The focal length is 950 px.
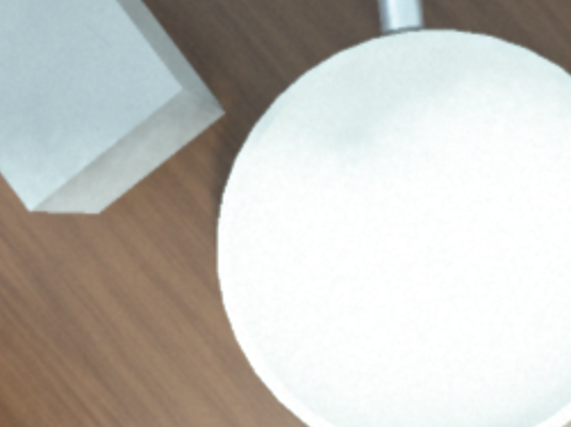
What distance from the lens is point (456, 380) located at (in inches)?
10.13

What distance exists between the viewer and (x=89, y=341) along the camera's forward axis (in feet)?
0.922

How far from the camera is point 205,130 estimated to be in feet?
0.907

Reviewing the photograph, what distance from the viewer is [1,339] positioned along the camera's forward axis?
285mm

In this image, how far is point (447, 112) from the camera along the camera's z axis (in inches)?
10.18

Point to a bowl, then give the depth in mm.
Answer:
(435, 248), 262 mm

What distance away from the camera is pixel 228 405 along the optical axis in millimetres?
275

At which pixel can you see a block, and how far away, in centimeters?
[69, 80], 23.3 centimeters

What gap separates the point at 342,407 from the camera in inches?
9.87
